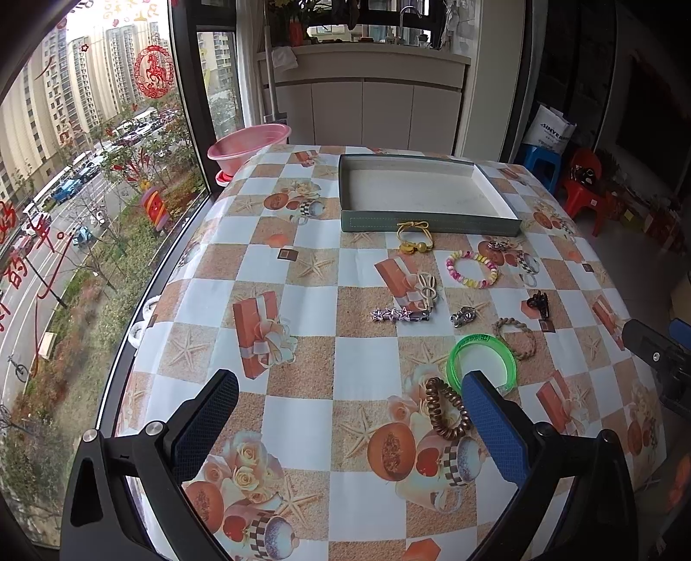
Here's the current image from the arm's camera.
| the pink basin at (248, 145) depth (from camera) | 111.4 cm. |
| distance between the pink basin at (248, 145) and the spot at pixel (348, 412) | 133.3 cm. |
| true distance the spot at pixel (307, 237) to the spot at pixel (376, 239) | 9.4 cm. |
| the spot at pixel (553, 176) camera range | 127.2 cm. |
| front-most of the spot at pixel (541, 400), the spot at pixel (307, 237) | The spot at pixel (541, 400). |
